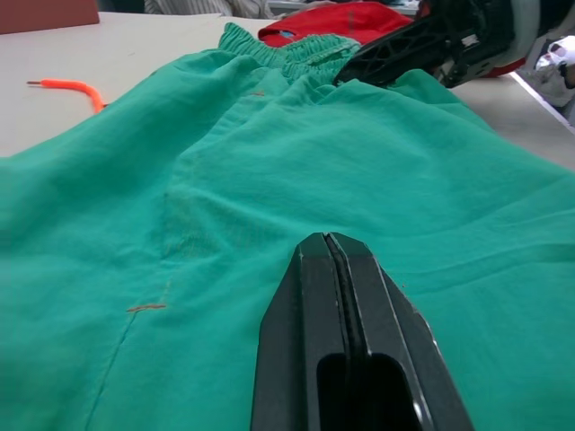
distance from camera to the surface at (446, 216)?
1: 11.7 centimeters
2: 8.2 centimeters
1: 11.7 centimeters
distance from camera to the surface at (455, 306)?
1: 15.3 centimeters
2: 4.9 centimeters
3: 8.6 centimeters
3: 8.6 centimeters
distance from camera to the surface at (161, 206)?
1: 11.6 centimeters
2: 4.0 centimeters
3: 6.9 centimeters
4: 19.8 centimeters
1: 11.6 centimeters
